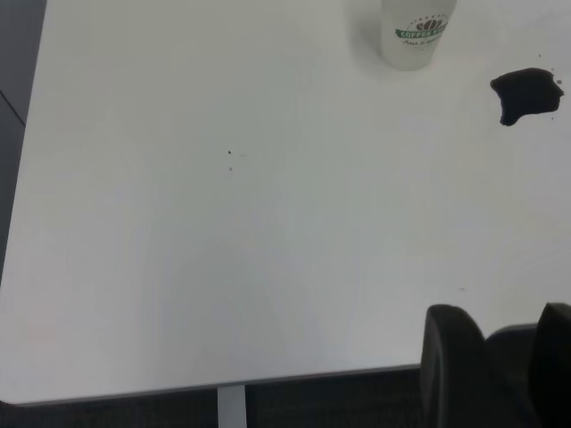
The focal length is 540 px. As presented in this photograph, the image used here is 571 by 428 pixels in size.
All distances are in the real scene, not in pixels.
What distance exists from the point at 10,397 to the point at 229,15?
0.466 m

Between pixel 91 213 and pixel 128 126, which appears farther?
pixel 128 126

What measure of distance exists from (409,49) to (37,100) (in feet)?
1.332

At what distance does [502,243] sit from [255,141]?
264 mm

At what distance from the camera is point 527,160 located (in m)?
0.557

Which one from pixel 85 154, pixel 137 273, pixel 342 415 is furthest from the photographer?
pixel 342 415

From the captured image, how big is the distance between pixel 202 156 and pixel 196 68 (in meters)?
0.119

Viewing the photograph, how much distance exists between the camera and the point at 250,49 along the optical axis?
629mm

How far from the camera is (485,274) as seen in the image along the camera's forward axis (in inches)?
19.83

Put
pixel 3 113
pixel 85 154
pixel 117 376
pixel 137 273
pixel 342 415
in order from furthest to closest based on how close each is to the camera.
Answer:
pixel 342 415
pixel 3 113
pixel 85 154
pixel 137 273
pixel 117 376

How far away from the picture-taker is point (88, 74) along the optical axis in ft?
2.020

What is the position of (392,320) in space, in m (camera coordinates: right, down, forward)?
(0.089, 0.089, 0.485)

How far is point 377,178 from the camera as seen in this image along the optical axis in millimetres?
550

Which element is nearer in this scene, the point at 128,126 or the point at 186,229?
the point at 186,229

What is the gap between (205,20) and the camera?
65.0 centimetres

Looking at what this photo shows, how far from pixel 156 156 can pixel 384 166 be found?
23.5 cm

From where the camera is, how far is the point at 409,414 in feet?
3.993

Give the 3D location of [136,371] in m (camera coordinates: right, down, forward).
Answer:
(-0.133, 0.129, 0.470)

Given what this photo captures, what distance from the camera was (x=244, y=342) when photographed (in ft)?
1.570

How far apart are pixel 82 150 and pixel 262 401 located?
829 mm

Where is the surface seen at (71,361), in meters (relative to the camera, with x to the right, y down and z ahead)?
(-0.189, 0.122, 0.474)

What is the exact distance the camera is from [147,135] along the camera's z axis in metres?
0.578

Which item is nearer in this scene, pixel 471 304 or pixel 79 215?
pixel 471 304
